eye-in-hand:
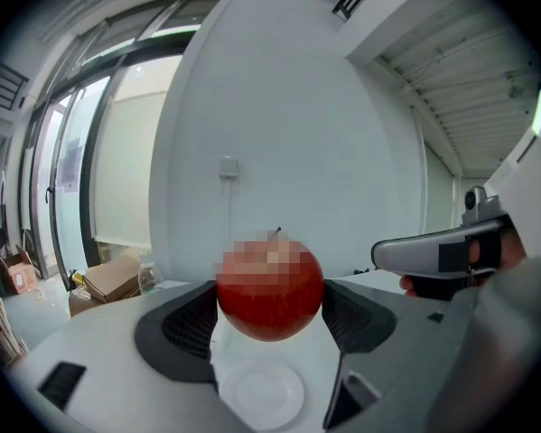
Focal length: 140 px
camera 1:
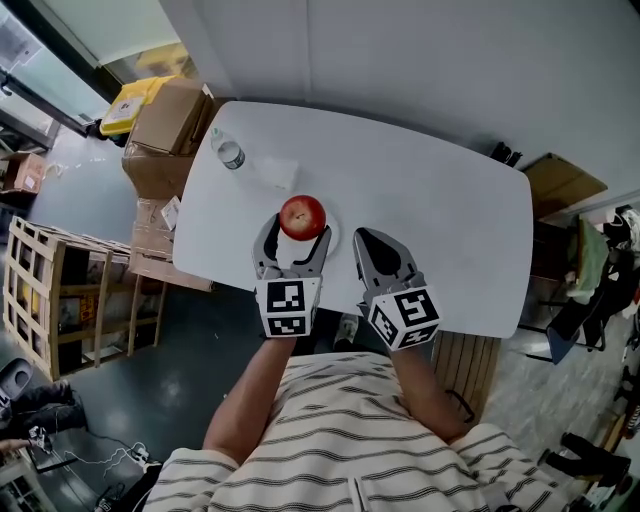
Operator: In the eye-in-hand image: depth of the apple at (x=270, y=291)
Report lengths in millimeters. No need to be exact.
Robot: 62 millimetres
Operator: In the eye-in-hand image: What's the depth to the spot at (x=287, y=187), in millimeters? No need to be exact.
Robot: 649 millimetres
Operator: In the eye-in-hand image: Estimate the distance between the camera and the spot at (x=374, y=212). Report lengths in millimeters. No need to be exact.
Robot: 807 millimetres
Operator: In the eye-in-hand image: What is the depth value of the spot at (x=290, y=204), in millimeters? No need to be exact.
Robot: 658 millimetres
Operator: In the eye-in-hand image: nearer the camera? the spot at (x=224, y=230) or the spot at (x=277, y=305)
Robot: the spot at (x=277, y=305)
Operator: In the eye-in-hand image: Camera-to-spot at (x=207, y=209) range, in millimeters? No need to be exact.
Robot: 574 millimetres
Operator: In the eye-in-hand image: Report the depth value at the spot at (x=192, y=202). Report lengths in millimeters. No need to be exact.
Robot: 556 millimetres
